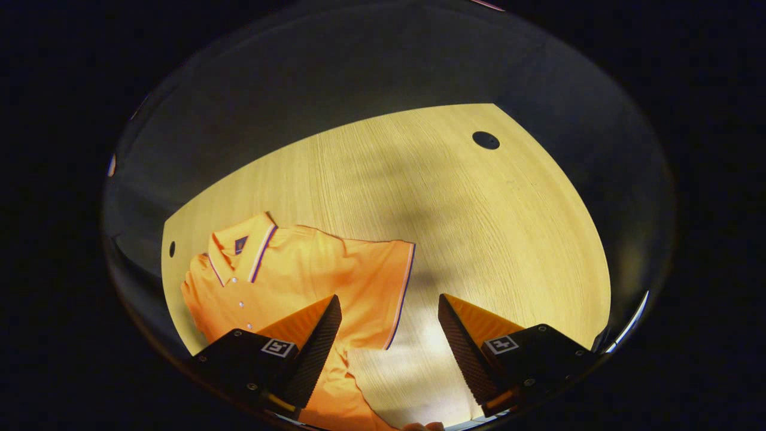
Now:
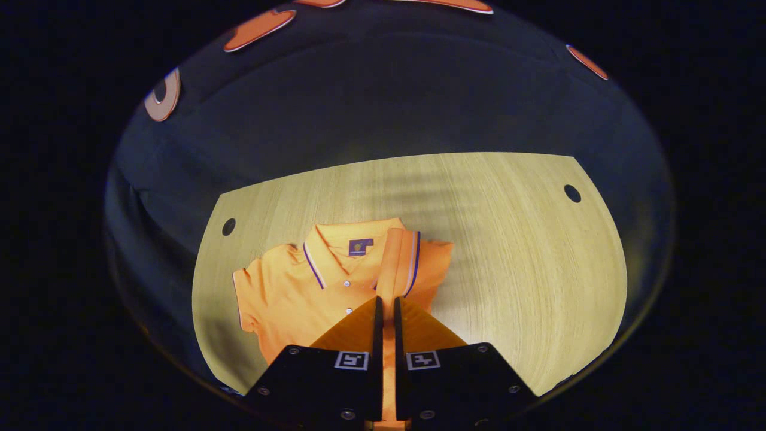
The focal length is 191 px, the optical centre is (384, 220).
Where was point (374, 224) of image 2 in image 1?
[248, 222]
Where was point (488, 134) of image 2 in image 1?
[352, 100]
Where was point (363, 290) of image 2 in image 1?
[245, 283]
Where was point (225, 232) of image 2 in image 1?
[171, 254]
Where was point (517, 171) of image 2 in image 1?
[403, 130]
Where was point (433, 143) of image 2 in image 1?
[298, 127]
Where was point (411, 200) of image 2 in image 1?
[280, 191]
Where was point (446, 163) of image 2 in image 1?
[319, 143]
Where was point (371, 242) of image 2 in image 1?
[247, 238]
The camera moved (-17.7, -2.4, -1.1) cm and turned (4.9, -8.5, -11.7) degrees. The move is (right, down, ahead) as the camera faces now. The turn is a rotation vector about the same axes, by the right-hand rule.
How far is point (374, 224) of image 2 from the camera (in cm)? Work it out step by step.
In image 1: (248, 222)
Lens distortion: too large to triangulate
Depth ≈ 32.0 cm
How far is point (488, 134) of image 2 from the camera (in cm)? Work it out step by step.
In image 1: (352, 100)
Lens distortion: too large to triangulate
Depth ≈ 31.1 cm
